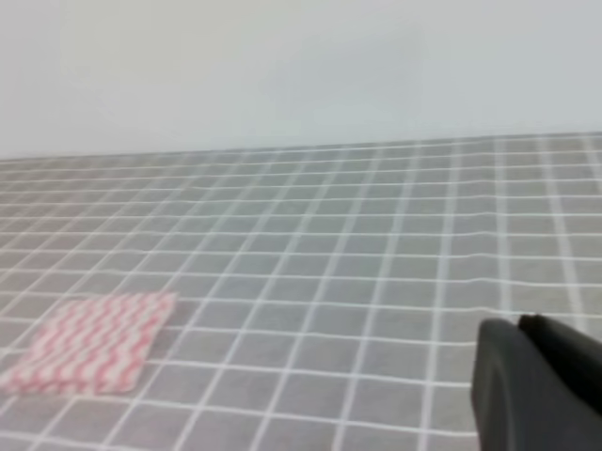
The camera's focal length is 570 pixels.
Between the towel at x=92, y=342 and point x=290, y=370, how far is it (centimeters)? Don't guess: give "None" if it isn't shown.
16.4 centimeters
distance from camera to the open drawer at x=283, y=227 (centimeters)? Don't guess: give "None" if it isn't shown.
None
